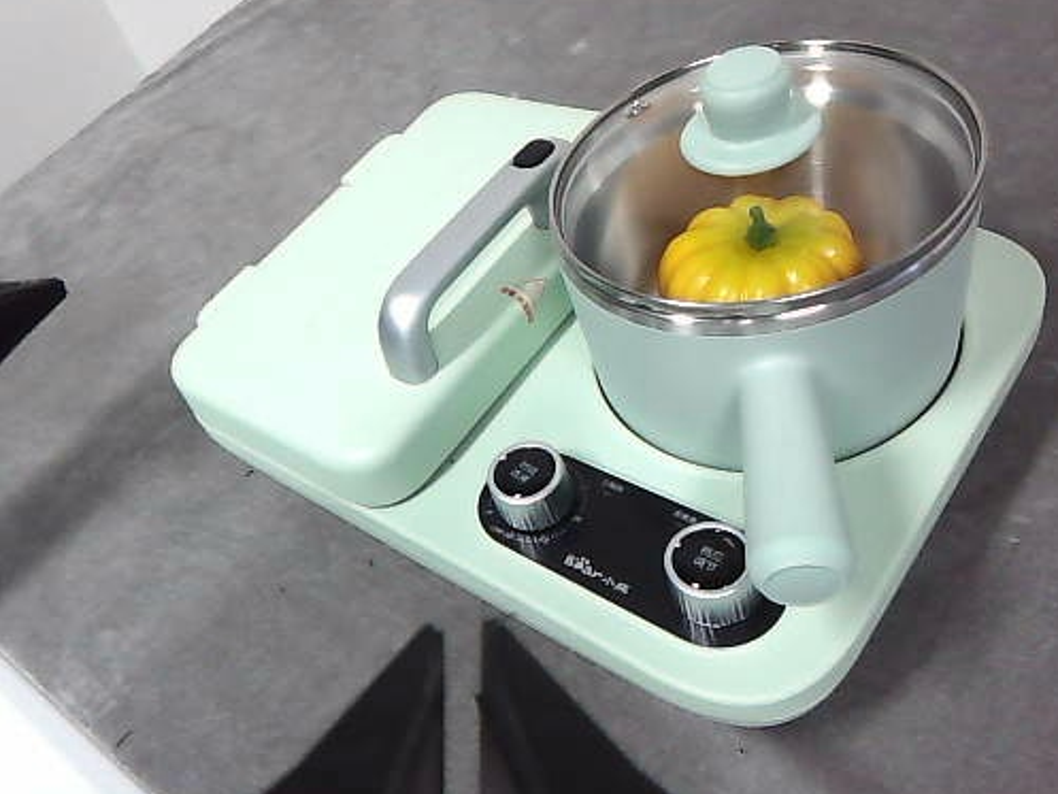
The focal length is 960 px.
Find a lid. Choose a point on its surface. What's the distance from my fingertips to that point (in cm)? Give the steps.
Where the fingertips would meet: at (465, 657), depth ~ 12.3 cm
Lid: at (854, 126), depth ~ 37.6 cm
Forward = object depth - fingertip depth = 37.6 - 12.3 = 25.3 cm
Right of the fingertips ~ 15.4 cm
Down from the fingertips ~ -14.7 cm
Straight-line distance = sqrt(forward**2 + right**2 + down**2) = sqrt(25.3**2 + 15.4**2 + (-14.7)**2) = 33.1 cm
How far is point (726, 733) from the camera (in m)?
0.378
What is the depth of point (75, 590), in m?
0.533
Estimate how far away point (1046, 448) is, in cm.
41.6
